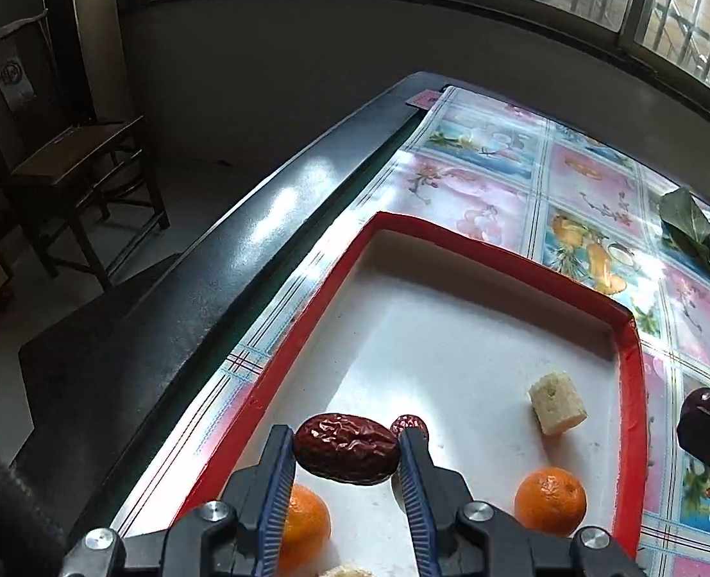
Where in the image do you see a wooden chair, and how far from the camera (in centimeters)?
[63,158], 93.2 centimeters

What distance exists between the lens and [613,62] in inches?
34.46

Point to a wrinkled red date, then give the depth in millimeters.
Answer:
(346, 448), 107 millimeters

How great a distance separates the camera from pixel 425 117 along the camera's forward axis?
461mm

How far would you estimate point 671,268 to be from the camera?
0.32 meters

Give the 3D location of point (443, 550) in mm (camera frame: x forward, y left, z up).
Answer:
(67, -19, -53)

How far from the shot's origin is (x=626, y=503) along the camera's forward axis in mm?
151

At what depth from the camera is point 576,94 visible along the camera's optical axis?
3.257ft

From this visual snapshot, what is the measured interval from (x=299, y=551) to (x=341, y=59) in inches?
55.26

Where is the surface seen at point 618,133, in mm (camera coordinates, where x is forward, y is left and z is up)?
(1002, -844, 529)

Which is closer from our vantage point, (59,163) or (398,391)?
(398,391)

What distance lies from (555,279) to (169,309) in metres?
0.26

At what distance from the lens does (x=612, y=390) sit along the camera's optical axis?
0.709 feet

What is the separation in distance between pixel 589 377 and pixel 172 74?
179.2cm

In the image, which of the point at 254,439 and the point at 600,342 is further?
the point at 600,342

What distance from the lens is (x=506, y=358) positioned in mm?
229

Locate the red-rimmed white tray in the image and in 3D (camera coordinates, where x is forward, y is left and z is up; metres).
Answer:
(486,260), at (0.261, -0.090, 0.020)

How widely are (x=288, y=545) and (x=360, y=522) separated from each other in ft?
0.14

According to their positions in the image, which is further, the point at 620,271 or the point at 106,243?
the point at 106,243

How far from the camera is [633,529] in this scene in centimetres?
13.3
